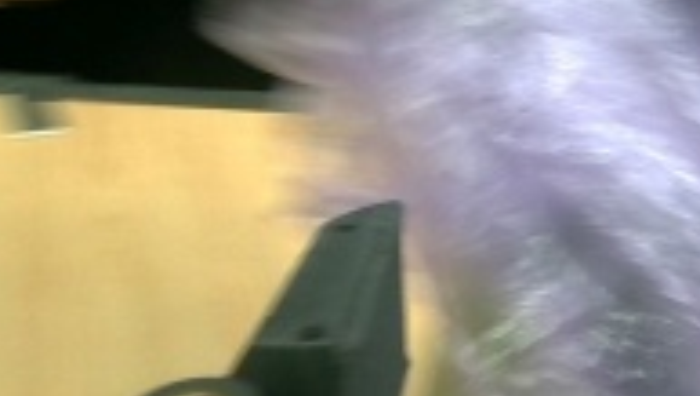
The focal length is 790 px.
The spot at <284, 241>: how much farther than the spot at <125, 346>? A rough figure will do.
~8 centimetres
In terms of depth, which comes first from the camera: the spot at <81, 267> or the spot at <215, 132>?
The spot at <81, 267>
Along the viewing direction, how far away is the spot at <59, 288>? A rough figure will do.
~40 centimetres
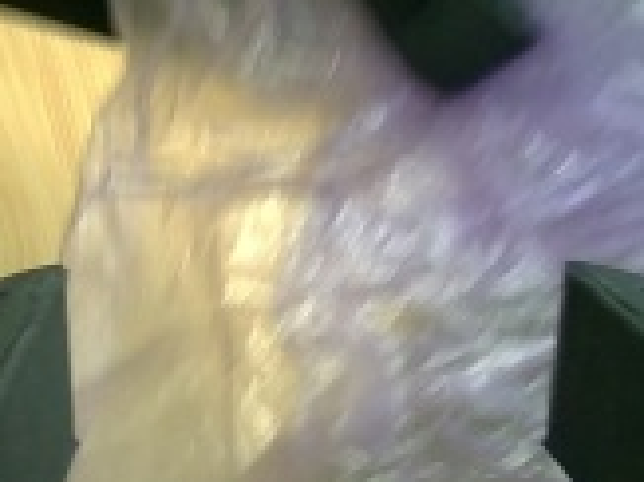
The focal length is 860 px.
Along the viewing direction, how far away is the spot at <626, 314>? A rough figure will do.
~9 centimetres
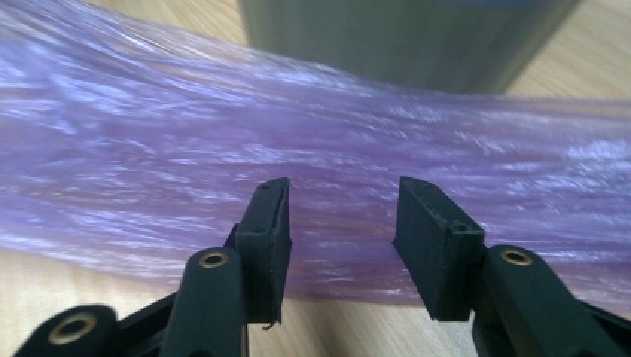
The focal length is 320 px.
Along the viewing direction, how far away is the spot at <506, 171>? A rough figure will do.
~15 centimetres
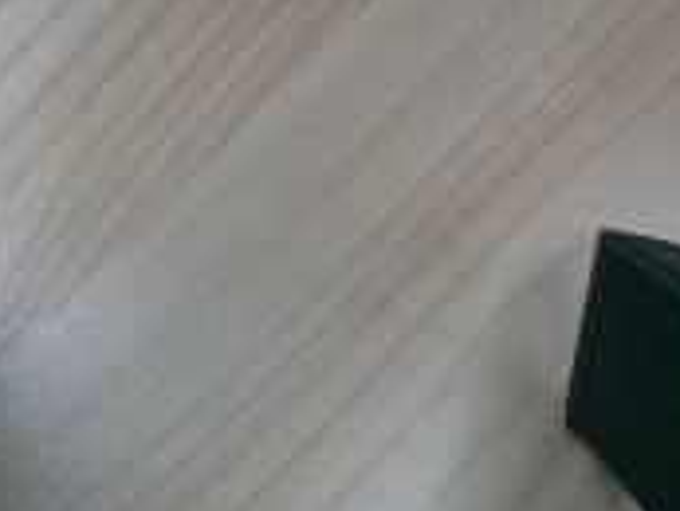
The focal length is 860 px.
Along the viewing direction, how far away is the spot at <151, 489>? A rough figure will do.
~10 centimetres
